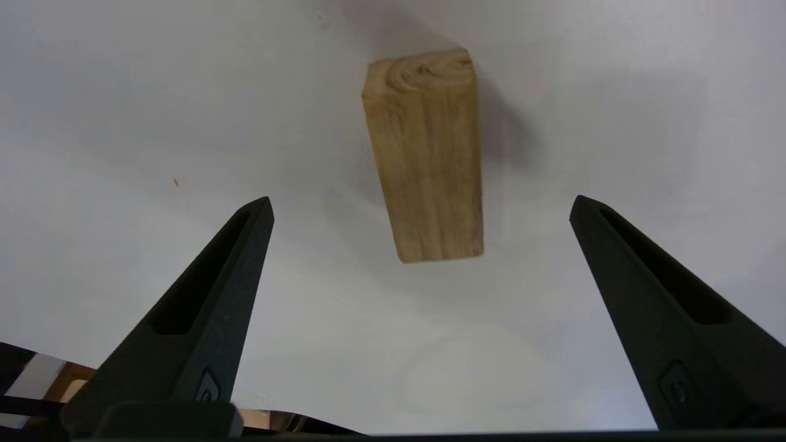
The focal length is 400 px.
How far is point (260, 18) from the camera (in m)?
0.113
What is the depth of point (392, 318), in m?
0.204
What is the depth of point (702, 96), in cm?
12.8
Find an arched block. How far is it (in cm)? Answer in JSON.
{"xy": [424, 159], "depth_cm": 10.9}
